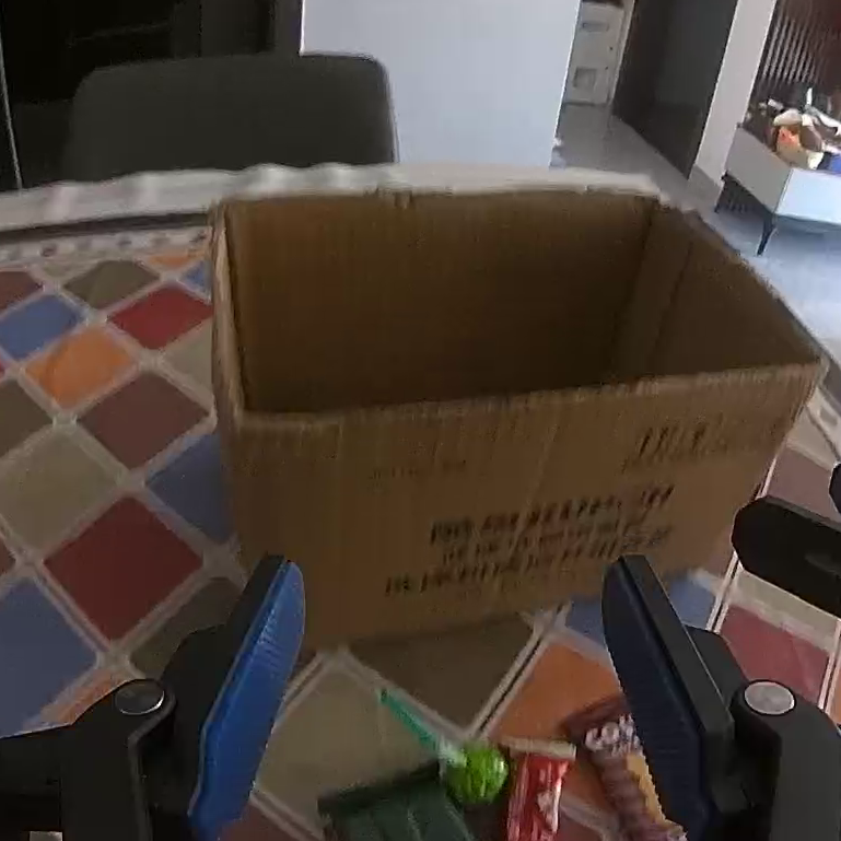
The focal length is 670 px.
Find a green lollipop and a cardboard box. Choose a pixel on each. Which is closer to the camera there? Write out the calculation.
Green lollipop: at (475, 772), depth ≈ 23.2 cm
Cardboard box: at (396, 382), depth ≈ 37.2 cm
Compare the depths: 23.2 < 37.2
Closer: green lollipop
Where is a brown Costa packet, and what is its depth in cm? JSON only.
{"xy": [603, 727], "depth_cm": 26.6}
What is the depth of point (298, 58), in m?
0.66
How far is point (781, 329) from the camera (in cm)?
26.9
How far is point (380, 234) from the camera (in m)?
0.31
